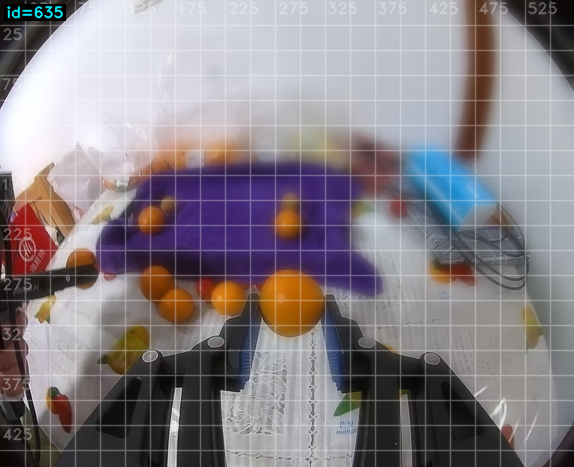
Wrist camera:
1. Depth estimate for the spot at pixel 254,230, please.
The camera is separated from the spot at pixel 254,230 by 28.1cm.
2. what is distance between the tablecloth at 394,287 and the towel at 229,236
Measured point to point, the tablecloth at 394,287 and the towel at 229,236 are 20.6cm apart.
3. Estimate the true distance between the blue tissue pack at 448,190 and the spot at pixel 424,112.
Going straight from the blue tissue pack at 448,190 to the spot at pixel 424,112 covers 29.8cm.
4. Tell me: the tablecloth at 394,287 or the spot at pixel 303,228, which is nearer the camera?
The nearer to the camera, of the tablecloth at 394,287 and the spot at pixel 303,228, is the tablecloth at 394,287.
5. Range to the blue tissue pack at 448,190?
In camera coordinates, the blue tissue pack at 448,190 has a depth of 25.5cm.
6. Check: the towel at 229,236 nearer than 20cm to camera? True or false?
False.
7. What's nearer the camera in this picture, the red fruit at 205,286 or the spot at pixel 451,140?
In this photo, of the red fruit at 205,286 and the spot at pixel 451,140, the one closer to the camera is the red fruit at 205,286.
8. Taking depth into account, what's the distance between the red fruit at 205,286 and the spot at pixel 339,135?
The red fruit at 205,286 and the spot at pixel 339,135 sit about 27.4cm from each other.
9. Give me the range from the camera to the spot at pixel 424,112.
The camera is separated from the spot at pixel 424,112 by 39.5cm.
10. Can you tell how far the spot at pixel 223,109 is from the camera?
Relative to the camera, the spot at pixel 223,109 sits at a depth of 31.1cm.
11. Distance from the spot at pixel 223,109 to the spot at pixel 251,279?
The straight-line distance between the spot at pixel 251,279 and the spot at pixel 223,109 is 28.8cm.
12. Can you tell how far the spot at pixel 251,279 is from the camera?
The distance between the camera and the spot at pixel 251,279 comes out to 22.8cm.
